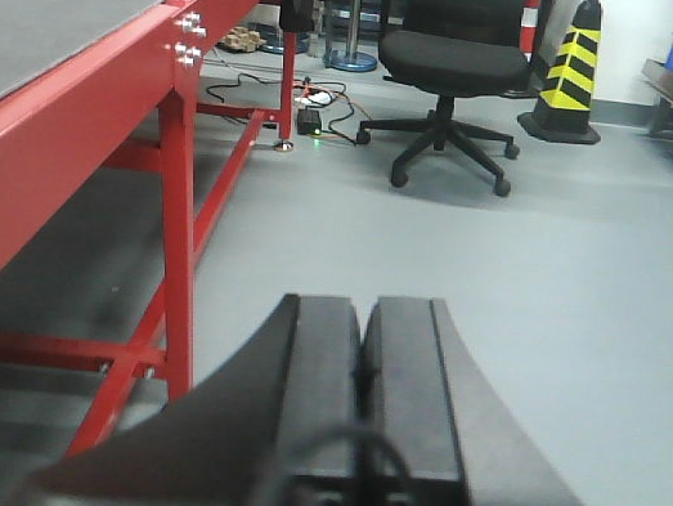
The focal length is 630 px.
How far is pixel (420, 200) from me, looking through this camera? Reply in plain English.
In this image, the depth of pixel (420, 200) is roughly 2.18 metres.

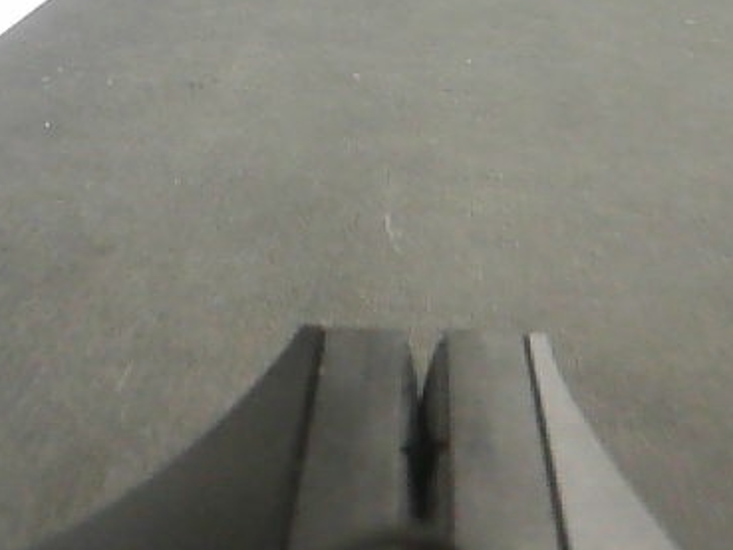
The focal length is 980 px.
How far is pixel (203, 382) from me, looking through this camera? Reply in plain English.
In this image, the depth of pixel (203, 382) is roughly 0.32 metres.

